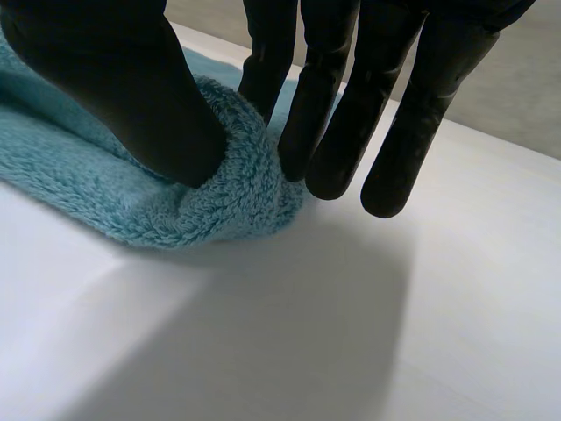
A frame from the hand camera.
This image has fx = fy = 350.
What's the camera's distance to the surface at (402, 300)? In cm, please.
26.8 cm
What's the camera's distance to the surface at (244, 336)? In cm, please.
22.6 cm
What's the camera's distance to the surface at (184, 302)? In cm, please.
23.6 cm
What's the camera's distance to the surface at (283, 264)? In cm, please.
27.0 cm
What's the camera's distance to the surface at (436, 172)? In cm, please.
40.4 cm
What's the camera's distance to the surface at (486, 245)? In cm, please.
33.0 cm
